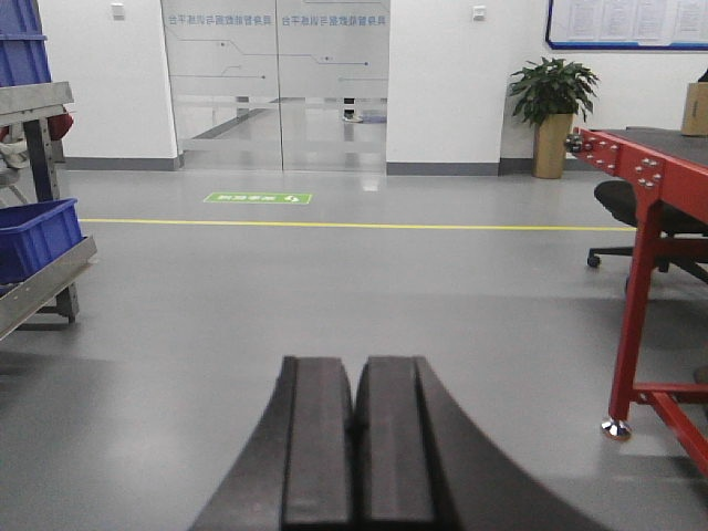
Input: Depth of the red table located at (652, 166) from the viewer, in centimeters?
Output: 137.8 centimeters
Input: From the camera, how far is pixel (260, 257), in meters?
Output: 2.863 meters
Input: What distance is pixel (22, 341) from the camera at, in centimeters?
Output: 203.0 centimeters
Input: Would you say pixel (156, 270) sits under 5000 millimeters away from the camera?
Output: yes
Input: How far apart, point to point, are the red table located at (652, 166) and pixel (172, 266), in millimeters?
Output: 2169 millimeters
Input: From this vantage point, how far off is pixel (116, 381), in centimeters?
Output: 179.2 centimeters
